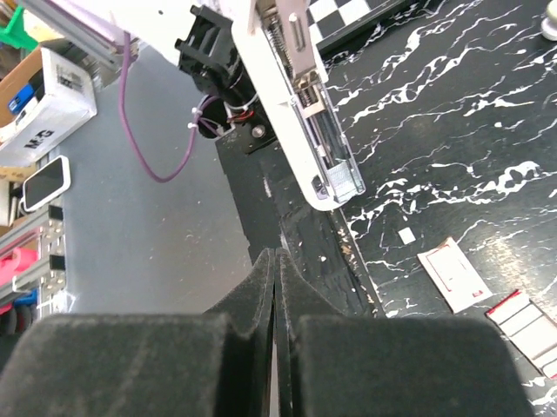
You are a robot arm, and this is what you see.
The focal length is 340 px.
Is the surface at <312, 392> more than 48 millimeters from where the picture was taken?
No.

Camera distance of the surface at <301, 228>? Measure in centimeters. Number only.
44.6

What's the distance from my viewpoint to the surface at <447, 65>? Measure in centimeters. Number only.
41.2

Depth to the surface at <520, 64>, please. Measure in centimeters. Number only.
37.6

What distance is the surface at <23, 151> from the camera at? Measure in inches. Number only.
28.2

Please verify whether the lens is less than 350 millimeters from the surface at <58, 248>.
No.

